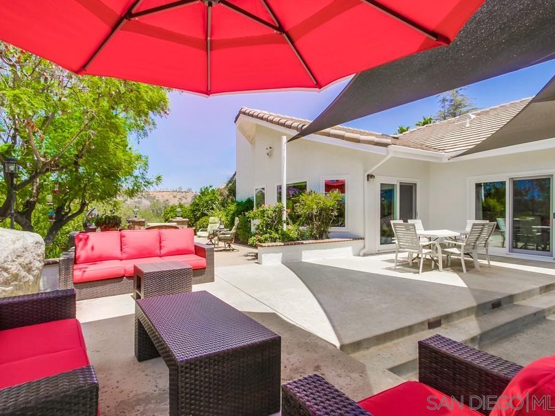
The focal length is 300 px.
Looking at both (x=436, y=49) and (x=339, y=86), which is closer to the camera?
(x=436, y=49)

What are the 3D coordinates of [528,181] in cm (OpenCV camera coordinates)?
(655, -69, 809)

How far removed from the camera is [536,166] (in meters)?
7.84

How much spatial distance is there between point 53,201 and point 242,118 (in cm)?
704

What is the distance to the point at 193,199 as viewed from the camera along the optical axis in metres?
16.3

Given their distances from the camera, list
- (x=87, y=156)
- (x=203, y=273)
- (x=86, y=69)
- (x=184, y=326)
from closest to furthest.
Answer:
(x=184, y=326) → (x=86, y=69) → (x=203, y=273) → (x=87, y=156)

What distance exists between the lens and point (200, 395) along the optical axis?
67.6 inches

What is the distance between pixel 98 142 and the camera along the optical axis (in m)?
7.79

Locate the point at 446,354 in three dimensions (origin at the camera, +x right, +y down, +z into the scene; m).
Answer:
(0.86, 0.74, 1.55)

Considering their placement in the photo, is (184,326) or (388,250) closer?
(184,326)

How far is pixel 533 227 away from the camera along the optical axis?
8001 mm

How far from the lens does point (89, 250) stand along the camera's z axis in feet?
15.5

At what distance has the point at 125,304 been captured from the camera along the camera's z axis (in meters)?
4.15

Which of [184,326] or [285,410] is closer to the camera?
[285,410]

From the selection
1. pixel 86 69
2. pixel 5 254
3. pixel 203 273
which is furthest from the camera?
pixel 203 273

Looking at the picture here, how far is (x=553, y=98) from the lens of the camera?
142 inches

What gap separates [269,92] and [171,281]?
270cm

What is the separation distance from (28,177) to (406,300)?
31.3 ft

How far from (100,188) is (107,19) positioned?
7539mm

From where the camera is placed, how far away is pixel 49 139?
755 cm

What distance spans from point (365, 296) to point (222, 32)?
403 cm

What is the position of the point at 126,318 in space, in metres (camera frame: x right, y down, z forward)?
(-1.88, 1.38, 3.63)

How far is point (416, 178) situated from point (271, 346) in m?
9.12
